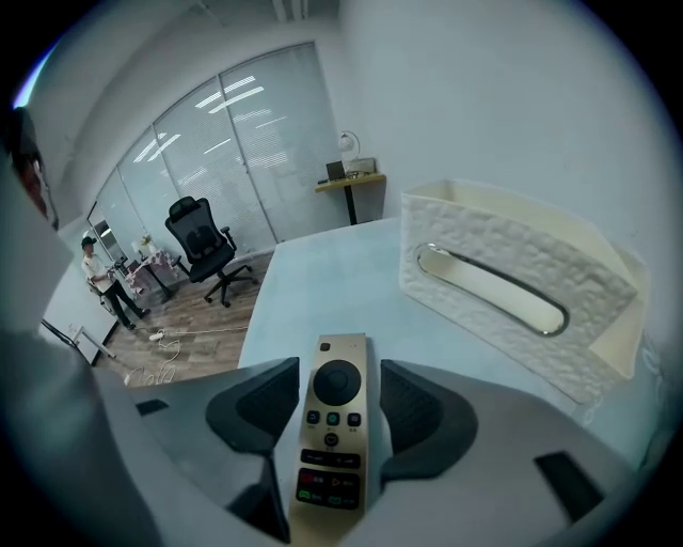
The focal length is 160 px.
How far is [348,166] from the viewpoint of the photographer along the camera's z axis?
1329 millimetres

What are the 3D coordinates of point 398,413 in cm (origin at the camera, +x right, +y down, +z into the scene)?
(2.9, 6.9, 6.6)

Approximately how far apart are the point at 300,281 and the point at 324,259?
0.061 meters

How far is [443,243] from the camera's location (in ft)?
0.345

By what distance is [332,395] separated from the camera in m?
0.087

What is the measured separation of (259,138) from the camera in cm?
131.3

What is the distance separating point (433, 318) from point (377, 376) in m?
0.080

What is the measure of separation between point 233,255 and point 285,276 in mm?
1544

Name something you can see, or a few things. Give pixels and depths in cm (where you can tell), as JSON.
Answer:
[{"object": "office chair", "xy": [204, 247], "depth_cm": 143.5}, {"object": "gold remote control", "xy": [333, 426], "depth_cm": 7.5}, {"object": "person", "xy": [102, 279]}, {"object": "slot handle", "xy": [513, 287]}]

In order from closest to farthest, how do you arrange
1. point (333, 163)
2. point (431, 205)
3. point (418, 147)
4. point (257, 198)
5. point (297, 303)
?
point (431, 205), point (297, 303), point (418, 147), point (333, 163), point (257, 198)

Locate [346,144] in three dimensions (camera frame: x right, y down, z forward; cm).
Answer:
(4.2, -109.6, 108.7)

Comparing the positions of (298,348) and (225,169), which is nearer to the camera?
(298,348)

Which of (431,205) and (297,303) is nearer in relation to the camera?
(431,205)

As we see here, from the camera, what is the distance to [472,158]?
373 mm

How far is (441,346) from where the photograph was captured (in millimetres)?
126

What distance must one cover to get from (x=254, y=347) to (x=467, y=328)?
22.1 centimetres

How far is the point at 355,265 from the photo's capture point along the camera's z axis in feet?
0.799

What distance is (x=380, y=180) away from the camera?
1327 millimetres
